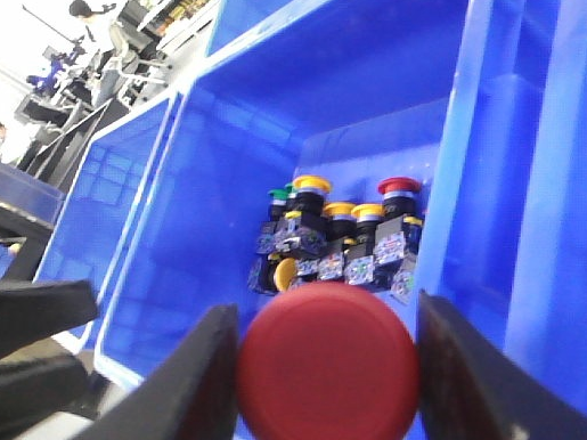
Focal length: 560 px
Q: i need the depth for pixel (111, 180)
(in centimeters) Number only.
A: 101.8
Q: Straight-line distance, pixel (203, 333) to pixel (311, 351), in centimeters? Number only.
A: 2.1
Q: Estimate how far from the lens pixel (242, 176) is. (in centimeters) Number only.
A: 65.7
